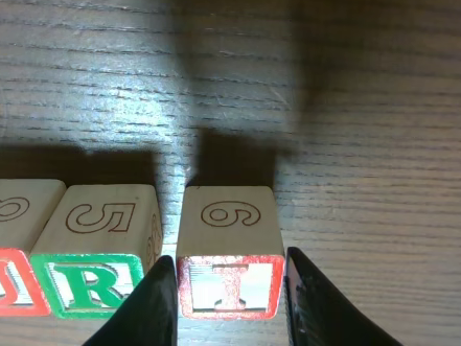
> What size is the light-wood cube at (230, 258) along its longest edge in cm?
Around 4.0 cm
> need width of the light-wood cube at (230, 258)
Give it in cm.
Around 2.8 cm
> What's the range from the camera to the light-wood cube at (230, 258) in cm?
Around 9.0 cm
